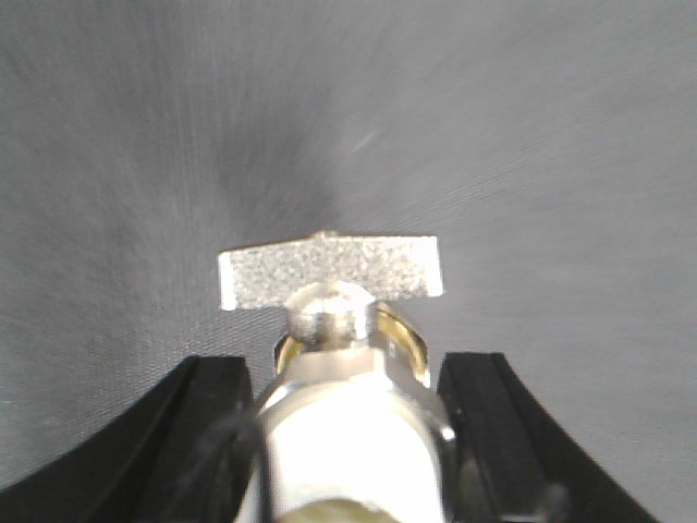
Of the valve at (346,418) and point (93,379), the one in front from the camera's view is the valve at (346,418).
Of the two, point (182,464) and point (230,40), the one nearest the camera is point (182,464).
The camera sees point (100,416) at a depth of 240 millimeters.
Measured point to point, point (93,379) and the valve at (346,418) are 182 millimeters apart.
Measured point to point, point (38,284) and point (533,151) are 223 millimeters apart.
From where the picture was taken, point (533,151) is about 237 millimeters away.
